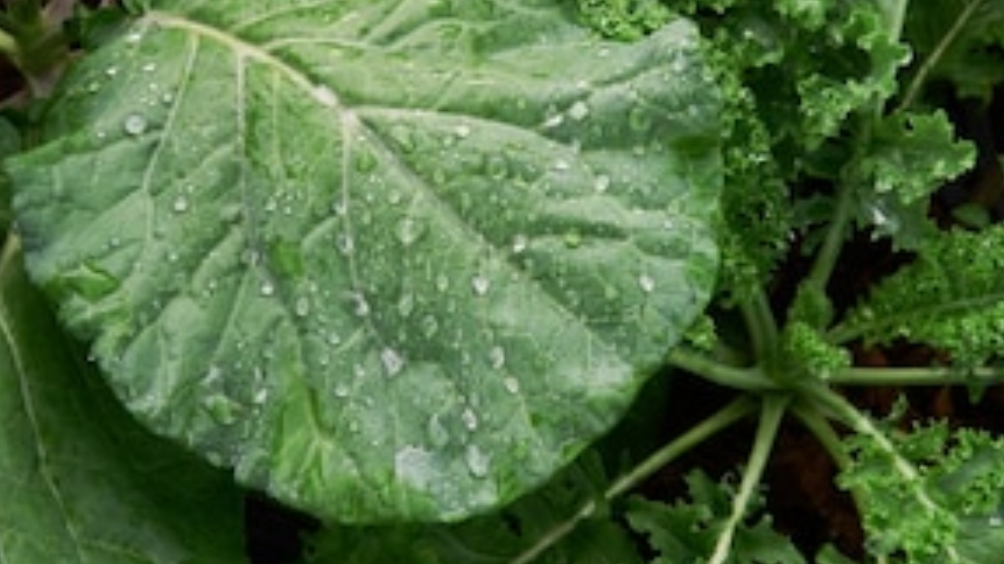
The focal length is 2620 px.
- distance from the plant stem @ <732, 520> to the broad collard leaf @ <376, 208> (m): 0.229
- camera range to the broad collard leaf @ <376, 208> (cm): 86.3
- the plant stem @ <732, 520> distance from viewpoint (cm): 100.9
